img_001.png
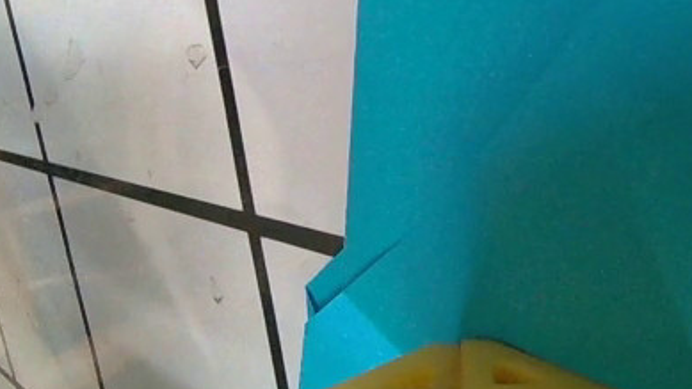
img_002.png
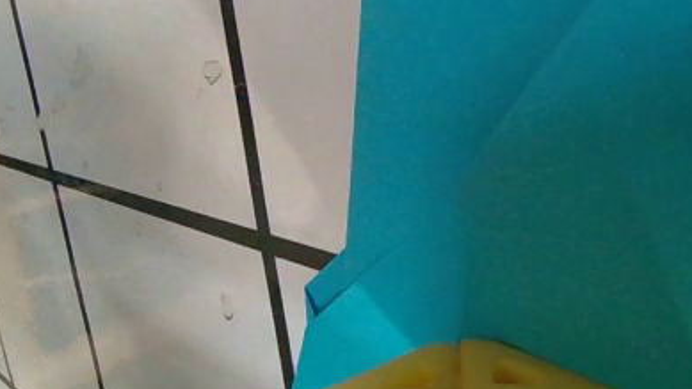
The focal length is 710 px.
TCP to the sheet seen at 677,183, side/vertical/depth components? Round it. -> Right 2 centimeters, up 4 centimeters, back 1 centimeter
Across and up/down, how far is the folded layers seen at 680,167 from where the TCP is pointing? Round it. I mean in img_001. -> Right 2 centimeters, up 4 centimeters
